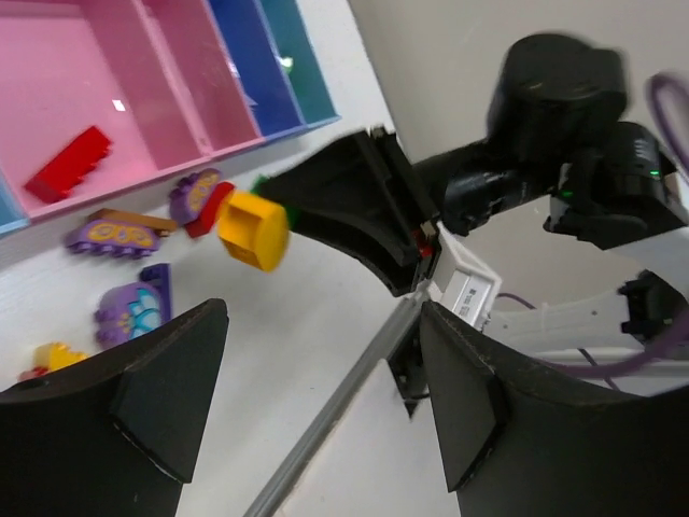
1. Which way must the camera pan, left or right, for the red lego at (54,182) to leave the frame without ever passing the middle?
right
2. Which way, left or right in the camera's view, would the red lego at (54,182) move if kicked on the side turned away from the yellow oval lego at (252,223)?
right
